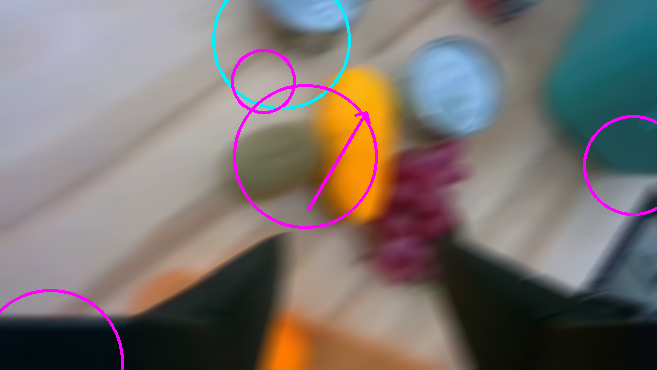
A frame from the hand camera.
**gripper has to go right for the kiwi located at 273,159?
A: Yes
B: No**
B: No

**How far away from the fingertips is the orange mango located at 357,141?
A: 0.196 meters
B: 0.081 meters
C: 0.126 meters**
C: 0.126 meters

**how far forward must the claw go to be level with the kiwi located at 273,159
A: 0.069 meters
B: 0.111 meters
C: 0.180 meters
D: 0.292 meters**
B: 0.111 meters

